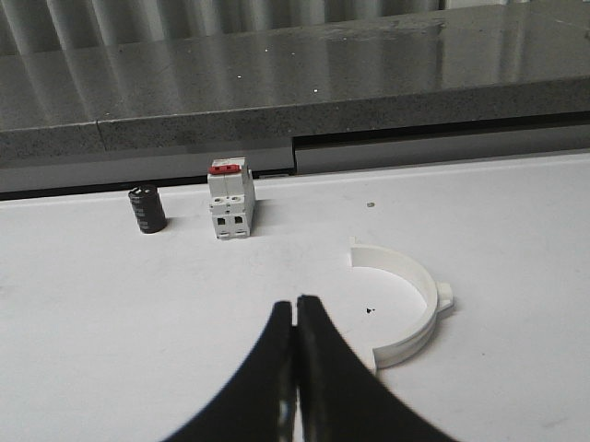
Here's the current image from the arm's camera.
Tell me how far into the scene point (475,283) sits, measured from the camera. 0.379 m.
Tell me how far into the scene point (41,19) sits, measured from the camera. 1.057 m.
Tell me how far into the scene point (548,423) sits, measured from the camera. 0.267 m.
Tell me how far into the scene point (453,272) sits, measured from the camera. 0.394 m.
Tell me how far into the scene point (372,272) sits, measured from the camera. 0.406 m.
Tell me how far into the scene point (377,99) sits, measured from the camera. 0.522 m.
